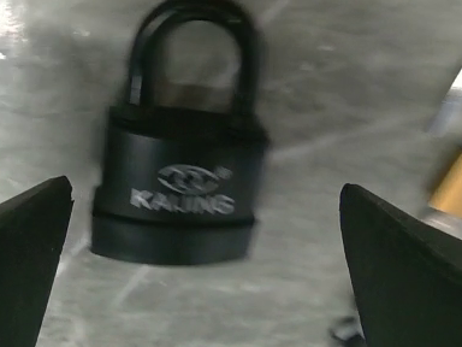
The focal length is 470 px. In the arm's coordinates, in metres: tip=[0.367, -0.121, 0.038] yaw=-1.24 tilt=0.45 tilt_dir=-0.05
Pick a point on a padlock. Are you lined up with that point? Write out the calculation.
Padlock: at (175, 198)
Going straight down, the gripper lands at: (204, 190)
Offset right in the picture ≈ -0.009 m
Offset up in the picture ≈ -0.002 m
Picture right, in the arm's axes = (cos(yaw), sin(yaw)) = (cos(-1.24), sin(-1.24)) = (0.325, -0.946)
Picture up, in the arm's axes = (-sin(yaw), cos(yaw)) = (0.946, 0.325)
Move = offset right × picture right + offset up × picture up = -0.009 × (0.325, -0.946) + (-0.002) × (0.946, 0.325) = (-0.005, 0.008) m
New position = tip + move = (0.367, -0.121) + (-0.005, 0.008) = (0.362, -0.113) m
Length of the move = √((-0.005)² + 0.008²) = 0.009 m
Lined up (within 0.02 m)? 0.009 < 0.02, so yes
